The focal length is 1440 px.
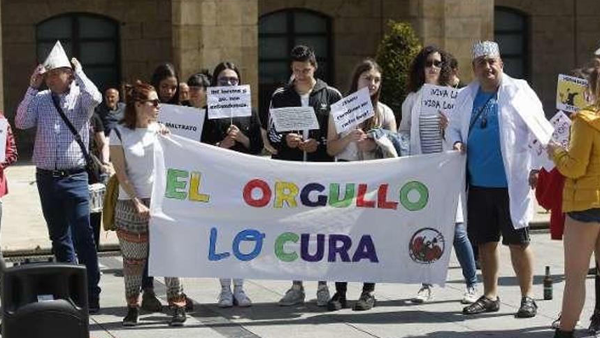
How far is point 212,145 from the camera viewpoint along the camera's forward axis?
11.8m

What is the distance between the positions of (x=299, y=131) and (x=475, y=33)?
13.1 m

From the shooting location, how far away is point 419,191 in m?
11.1

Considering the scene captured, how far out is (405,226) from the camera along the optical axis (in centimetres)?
1112

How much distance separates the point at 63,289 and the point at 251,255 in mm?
2541

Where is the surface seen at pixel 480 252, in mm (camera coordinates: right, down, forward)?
(1396, 651, 11171)

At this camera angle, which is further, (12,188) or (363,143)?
(12,188)

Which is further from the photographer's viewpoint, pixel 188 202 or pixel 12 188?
pixel 12 188

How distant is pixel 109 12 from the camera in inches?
1059

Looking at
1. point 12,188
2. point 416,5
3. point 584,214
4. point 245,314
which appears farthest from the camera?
point 416,5

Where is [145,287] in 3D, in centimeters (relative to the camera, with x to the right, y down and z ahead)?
(-124, 95, 1156)

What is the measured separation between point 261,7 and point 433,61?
15.9m

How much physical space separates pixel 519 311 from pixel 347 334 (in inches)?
55.4

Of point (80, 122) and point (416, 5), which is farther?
point (416, 5)

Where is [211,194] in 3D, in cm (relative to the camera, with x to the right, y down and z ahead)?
(-68, 19, 1102)

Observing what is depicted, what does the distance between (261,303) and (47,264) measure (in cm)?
329

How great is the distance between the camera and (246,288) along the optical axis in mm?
12470

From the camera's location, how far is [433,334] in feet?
33.9

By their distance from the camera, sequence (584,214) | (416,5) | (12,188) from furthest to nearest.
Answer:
(416,5) → (12,188) → (584,214)

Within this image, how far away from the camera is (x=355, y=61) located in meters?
27.8

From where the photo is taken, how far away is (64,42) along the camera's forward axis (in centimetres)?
2675

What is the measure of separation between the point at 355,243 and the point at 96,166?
2.67 meters

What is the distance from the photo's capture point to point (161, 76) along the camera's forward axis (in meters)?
11.9
